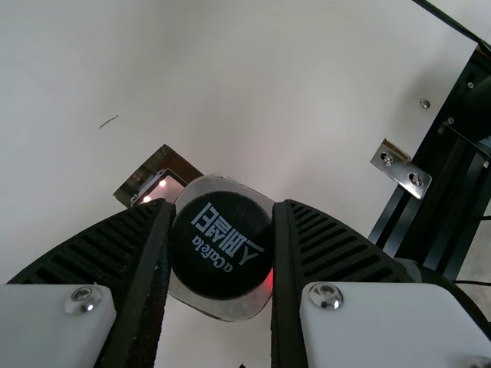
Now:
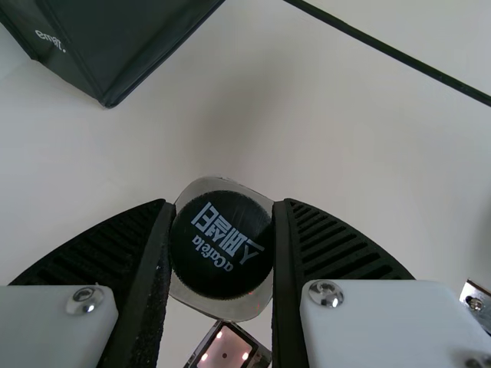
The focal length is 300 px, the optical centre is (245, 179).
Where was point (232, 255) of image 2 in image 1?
moved
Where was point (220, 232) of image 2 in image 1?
moved
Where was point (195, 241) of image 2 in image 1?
moved
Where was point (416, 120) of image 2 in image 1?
[357, 12]
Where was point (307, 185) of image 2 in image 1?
[251, 52]
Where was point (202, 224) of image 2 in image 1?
moved
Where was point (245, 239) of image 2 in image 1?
moved
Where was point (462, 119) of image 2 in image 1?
[397, 16]
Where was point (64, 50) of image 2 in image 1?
out of view
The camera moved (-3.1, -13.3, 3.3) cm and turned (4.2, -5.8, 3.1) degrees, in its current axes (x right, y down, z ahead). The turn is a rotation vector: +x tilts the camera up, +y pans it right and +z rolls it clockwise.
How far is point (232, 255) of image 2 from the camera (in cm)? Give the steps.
Same point in image 1: it moved, so can't triangulate
Estimated depth ≈ 10.7 cm
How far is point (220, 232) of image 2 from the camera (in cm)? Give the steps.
Same point in image 1: it moved, so can't triangulate
Estimated depth ≈ 10.7 cm
